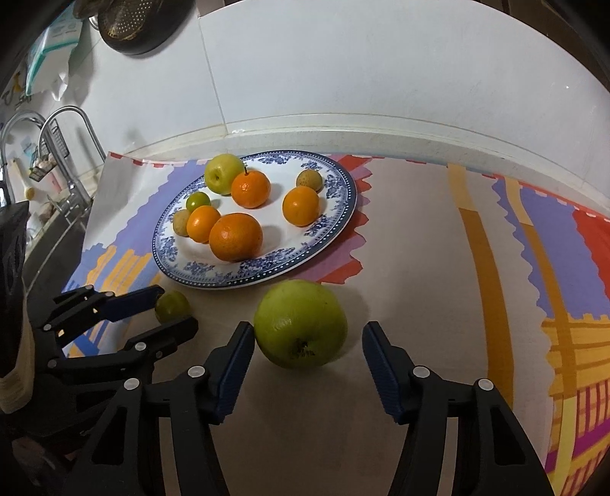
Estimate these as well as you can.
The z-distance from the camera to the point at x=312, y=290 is 0.11 metres.
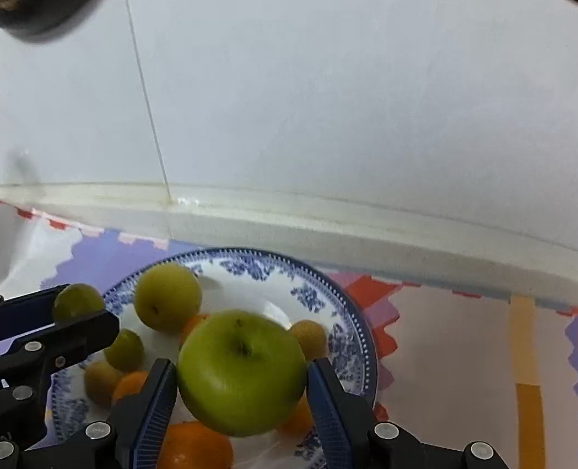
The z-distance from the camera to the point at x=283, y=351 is 0.10 metres.
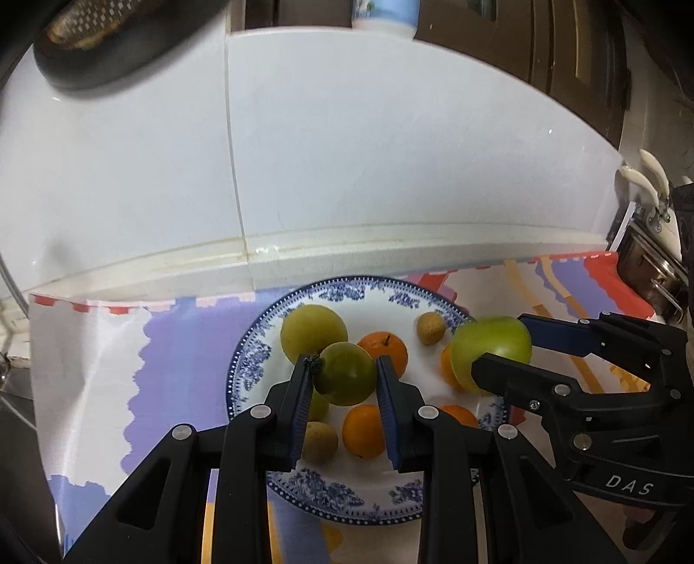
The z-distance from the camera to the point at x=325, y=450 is 0.14 metres.
